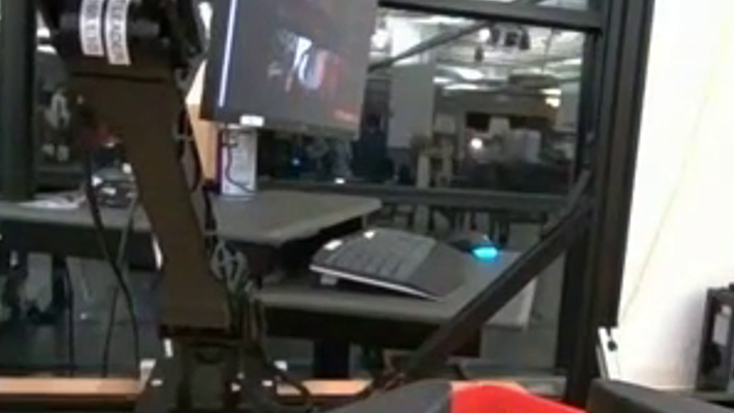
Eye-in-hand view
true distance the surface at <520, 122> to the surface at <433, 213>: 52 cm
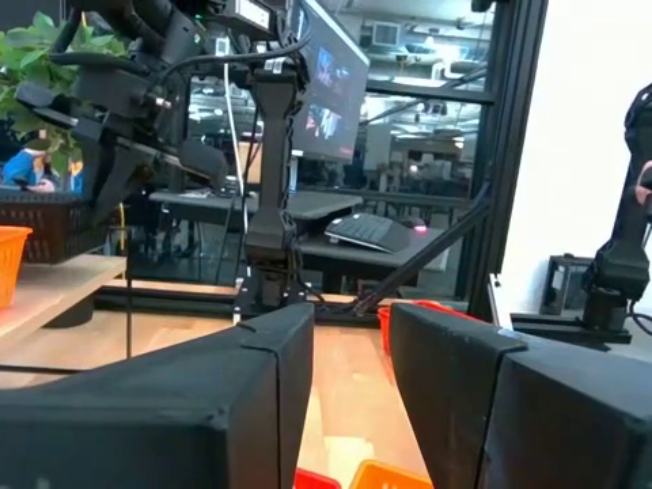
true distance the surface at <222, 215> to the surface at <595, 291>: 79 cm
